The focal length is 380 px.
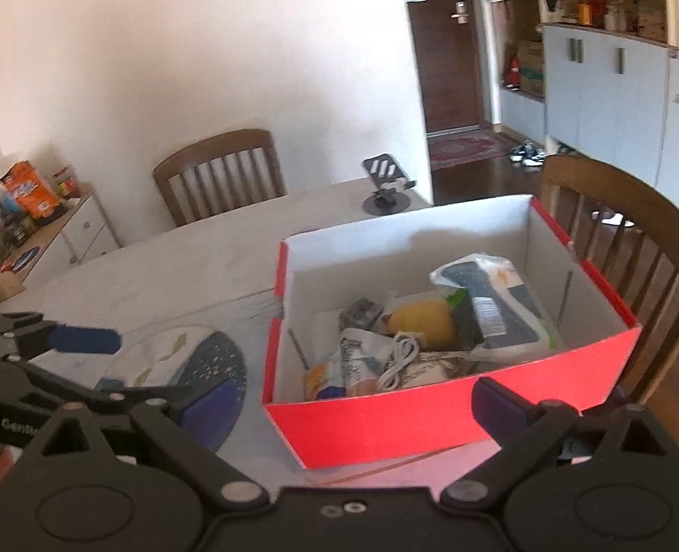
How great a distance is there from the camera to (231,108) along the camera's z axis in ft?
3.98

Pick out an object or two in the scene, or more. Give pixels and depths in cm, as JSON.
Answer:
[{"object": "entrance door", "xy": [436, 43], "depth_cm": 255.1}]

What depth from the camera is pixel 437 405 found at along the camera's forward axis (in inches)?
9.49

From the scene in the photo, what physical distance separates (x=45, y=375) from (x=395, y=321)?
0.31 meters

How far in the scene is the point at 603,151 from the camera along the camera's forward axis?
1756 mm

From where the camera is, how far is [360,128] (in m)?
1.34

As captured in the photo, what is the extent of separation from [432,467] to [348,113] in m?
1.26

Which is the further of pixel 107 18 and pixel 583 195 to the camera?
pixel 107 18

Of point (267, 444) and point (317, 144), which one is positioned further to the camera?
point (317, 144)

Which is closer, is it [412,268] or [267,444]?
[267,444]

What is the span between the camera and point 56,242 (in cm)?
95.9

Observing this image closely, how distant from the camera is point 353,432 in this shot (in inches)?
10.24

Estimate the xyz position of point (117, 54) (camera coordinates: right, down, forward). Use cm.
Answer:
(-76.3, -76.0, 98.3)

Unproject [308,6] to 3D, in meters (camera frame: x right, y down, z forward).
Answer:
(-0.113, -0.893, 1.043)

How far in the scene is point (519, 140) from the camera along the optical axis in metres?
2.64

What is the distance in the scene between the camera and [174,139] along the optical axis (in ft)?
4.03

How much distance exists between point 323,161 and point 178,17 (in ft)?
2.50

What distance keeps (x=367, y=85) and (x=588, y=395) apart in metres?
1.26
